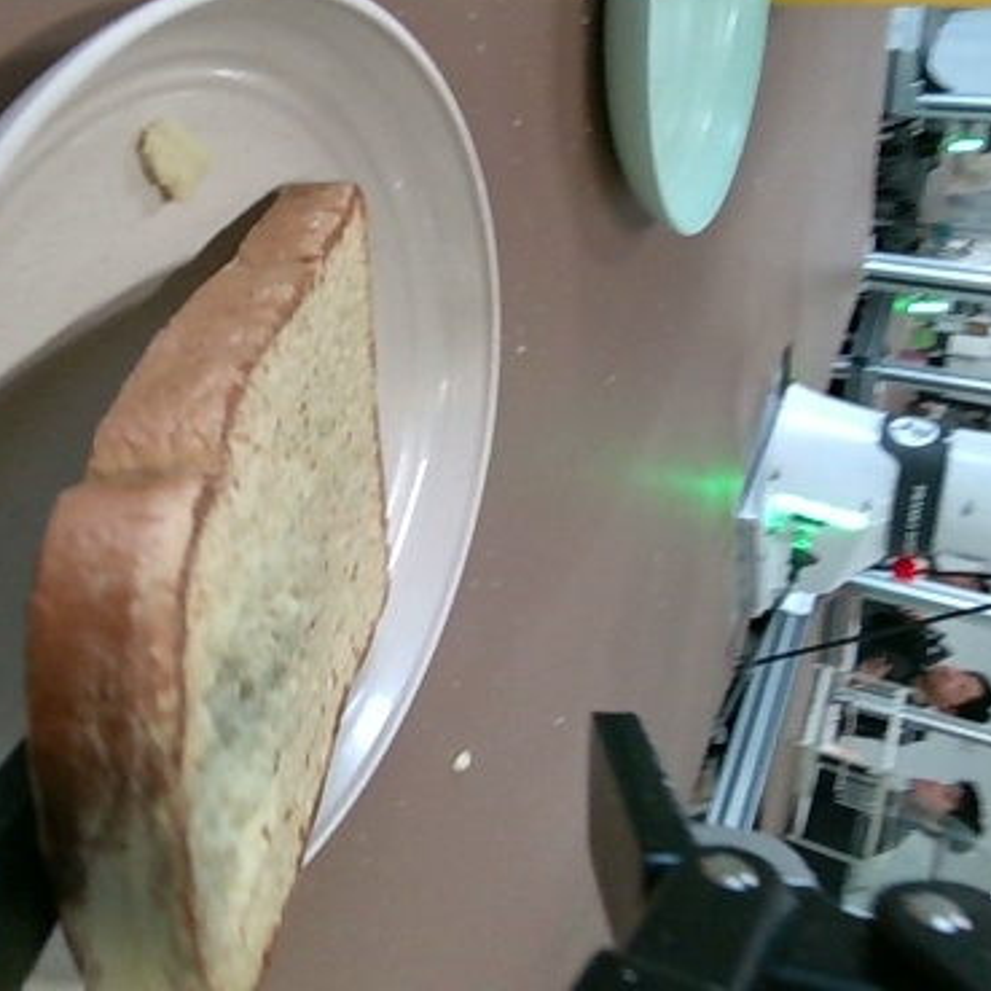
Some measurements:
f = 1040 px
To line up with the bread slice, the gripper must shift left.
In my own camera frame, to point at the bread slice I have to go up.
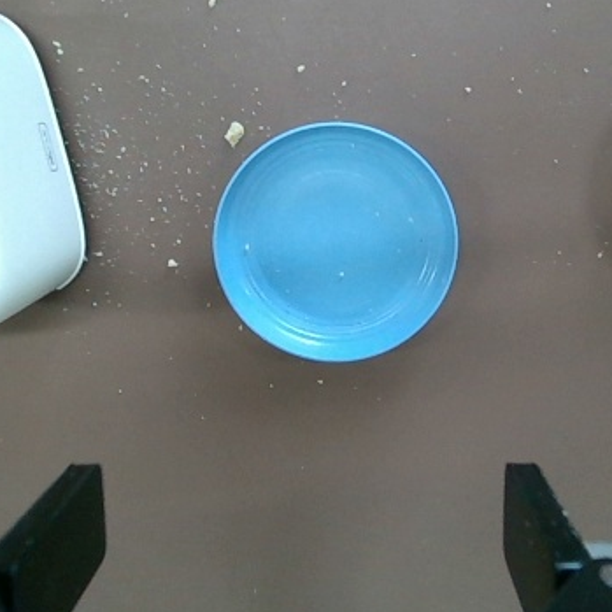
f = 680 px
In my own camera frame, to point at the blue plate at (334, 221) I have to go up.
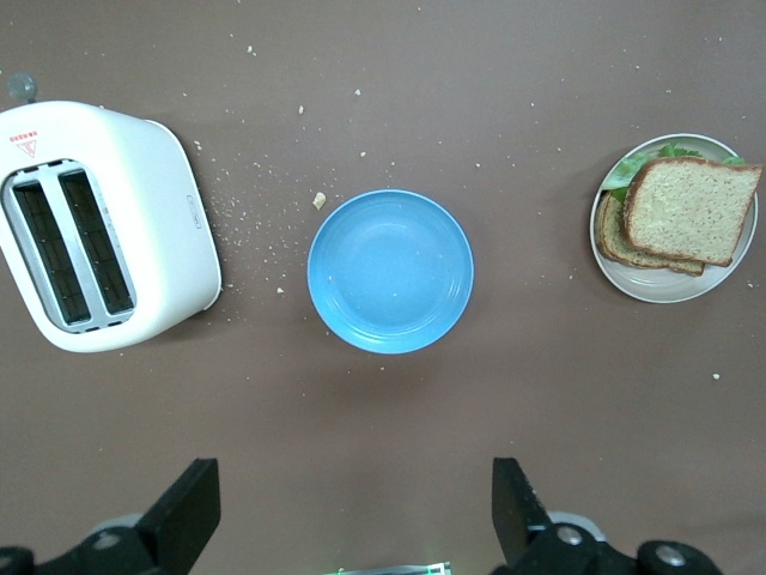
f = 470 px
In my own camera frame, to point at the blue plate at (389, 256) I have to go up.
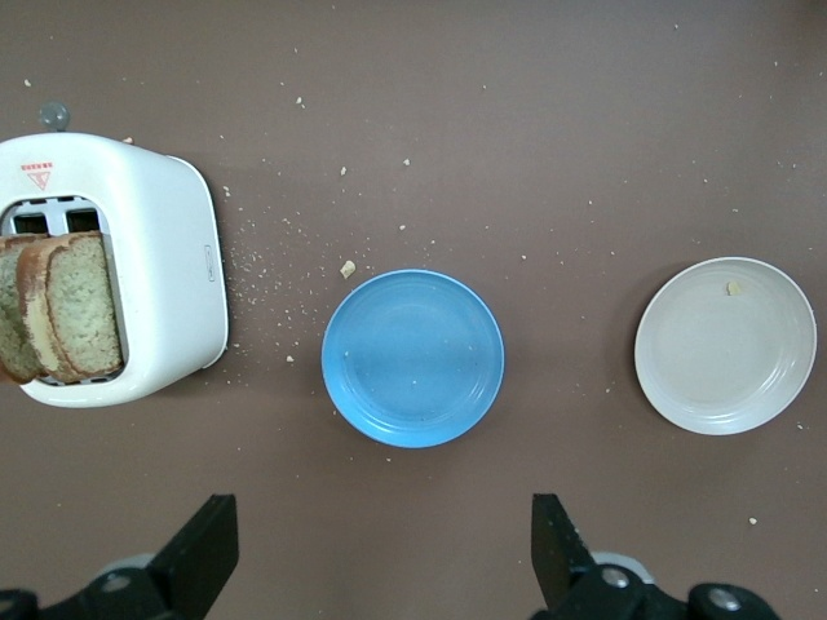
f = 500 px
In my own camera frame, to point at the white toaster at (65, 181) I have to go up.
